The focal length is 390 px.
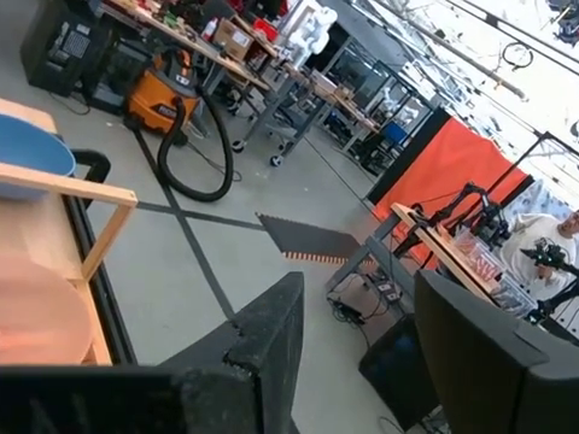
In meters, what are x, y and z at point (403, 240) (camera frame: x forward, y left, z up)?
(3.020, -0.907, -0.186)

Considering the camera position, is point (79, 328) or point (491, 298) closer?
point (79, 328)

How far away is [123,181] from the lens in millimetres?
2328

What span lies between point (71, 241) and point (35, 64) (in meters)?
2.416

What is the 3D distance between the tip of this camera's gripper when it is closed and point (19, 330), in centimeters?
47.7

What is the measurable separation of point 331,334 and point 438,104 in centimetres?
367.6

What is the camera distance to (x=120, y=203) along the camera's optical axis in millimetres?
477

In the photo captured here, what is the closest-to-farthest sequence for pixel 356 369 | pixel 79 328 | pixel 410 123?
1. pixel 79 328
2. pixel 356 369
3. pixel 410 123

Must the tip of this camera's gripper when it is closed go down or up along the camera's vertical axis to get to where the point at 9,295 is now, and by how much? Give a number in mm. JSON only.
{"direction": "down", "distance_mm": 71}

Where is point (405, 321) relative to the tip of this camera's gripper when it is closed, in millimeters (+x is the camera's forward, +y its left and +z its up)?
(2087, -656, -583)

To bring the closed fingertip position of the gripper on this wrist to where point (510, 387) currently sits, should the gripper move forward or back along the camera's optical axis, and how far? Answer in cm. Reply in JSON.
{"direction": "back", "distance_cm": 4.9}

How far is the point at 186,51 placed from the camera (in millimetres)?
3025

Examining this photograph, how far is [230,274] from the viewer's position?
226.0 centimetres

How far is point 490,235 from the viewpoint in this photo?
108.52 inches

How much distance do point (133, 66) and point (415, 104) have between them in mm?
3768

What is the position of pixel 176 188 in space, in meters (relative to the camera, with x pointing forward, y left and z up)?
(2.609, 0.728, 0.185)

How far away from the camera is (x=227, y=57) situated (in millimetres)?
3396

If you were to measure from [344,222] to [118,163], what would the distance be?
2.426 meters

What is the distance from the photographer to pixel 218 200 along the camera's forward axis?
9.312 ft

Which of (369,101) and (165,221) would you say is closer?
(165,221)

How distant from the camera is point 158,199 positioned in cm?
239.9

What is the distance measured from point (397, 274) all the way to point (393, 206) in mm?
450

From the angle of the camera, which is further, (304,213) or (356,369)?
(304,213)

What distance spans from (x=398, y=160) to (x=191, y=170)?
3148 mm

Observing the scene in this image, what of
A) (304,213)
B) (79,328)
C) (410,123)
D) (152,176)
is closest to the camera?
(79,328)

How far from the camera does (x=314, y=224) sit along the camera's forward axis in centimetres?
360.2

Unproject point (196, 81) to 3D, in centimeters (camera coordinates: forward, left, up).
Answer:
(304.1, 70.5, 103.7)
